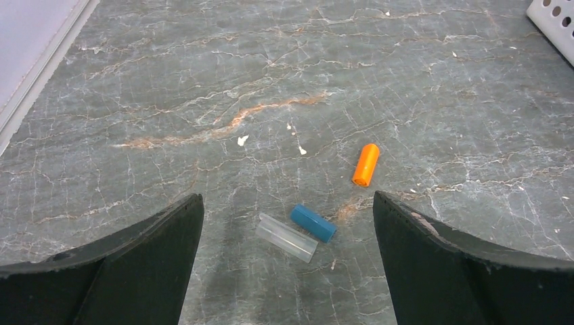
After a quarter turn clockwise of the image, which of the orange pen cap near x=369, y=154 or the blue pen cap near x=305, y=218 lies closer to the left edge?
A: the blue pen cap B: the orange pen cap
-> A
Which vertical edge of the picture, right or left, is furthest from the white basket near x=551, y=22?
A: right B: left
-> B
